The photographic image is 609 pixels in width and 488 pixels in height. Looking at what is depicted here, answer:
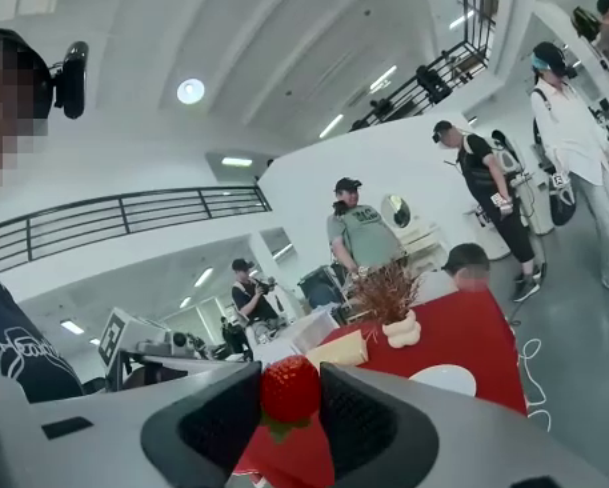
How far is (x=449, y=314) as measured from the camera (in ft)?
1.697

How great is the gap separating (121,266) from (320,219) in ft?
11.407

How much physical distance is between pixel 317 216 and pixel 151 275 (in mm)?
3276

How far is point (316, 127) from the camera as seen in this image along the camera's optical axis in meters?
6.355

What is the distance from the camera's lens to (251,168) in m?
5.513

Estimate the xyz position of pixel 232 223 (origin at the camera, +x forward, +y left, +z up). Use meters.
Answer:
(3.849, 1.417, 0.428)

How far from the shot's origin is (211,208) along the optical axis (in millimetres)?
3865

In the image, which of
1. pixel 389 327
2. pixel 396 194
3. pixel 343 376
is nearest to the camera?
pixel 343 376

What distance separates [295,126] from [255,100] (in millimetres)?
1693

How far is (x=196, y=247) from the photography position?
3.132m

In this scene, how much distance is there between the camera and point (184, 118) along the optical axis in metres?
4.284

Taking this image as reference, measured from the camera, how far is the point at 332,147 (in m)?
3.647

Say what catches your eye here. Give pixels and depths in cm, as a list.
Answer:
- strawberry (289, 388): 9.1 cm

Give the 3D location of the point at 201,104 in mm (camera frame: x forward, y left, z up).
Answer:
(4353, 2548, 3654)

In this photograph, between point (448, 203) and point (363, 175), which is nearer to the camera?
point (448, 203)

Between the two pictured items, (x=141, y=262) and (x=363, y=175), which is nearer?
(x=141, y=262)

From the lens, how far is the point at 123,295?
2718 millimetres

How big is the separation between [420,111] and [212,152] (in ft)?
16.038
